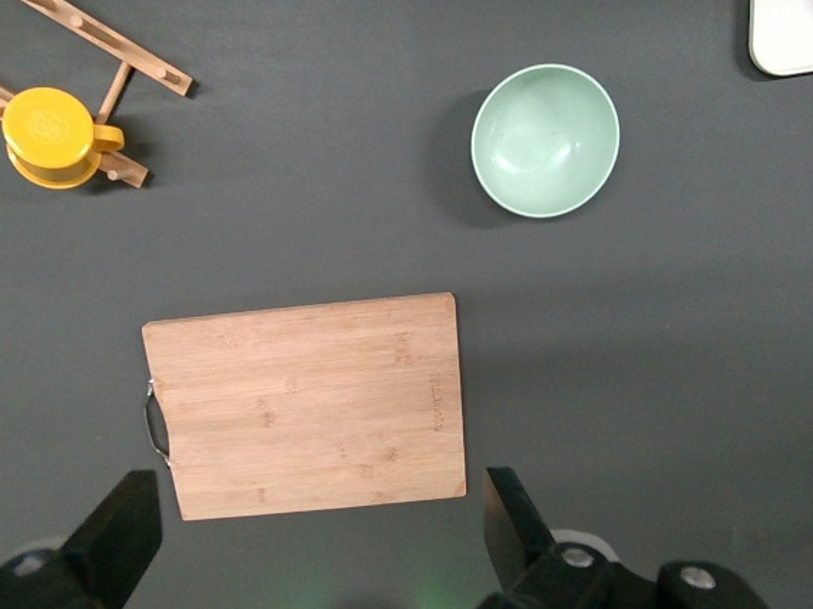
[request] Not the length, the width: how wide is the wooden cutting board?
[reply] Approximately 12.6 inches.
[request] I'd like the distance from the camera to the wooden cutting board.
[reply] The depth is 23.7 inches.
